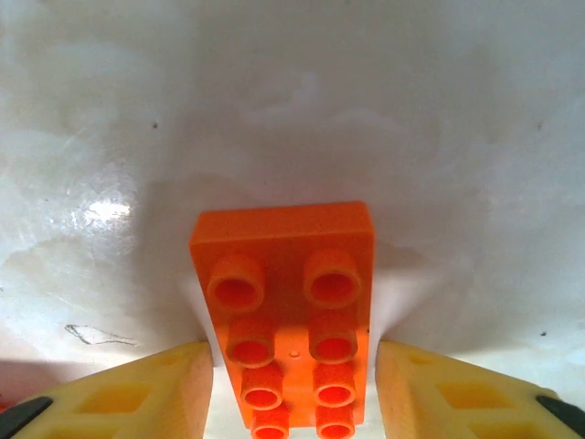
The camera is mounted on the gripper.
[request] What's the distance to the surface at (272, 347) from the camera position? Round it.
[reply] 0.07m
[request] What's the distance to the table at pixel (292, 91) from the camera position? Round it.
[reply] 0.06m
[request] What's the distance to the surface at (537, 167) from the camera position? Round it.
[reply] 0.06m
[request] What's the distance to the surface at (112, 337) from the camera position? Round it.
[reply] 0.09m
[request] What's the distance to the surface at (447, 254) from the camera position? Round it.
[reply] 0.07m
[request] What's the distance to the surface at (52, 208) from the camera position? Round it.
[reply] 0.07m
